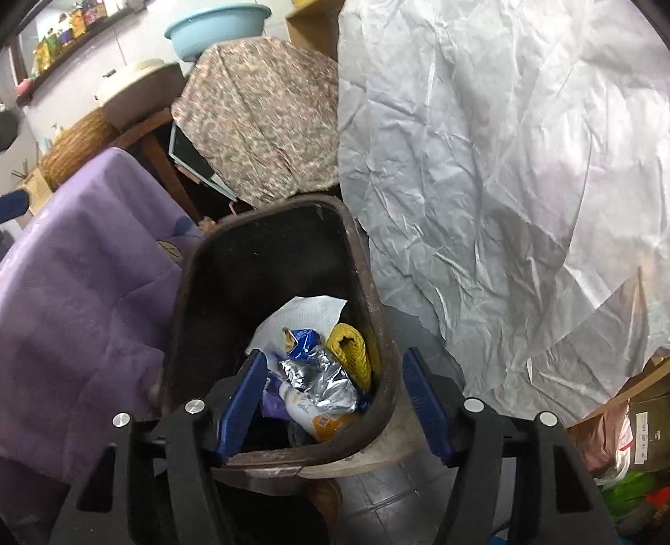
distance camera to the dark brown trash bin located at (370, 287) (cm) ... 22.9
the crumpled white plastic sheet located at (512, 162) camera distance (cm) ... 23.8
the dark brown trash bin located at (370, 287) / the white paper napkin located at (308, 313) distance (cm) ... 20.3
the white paper napkin located at (308, 313) range from camera (cm) ... 41.3
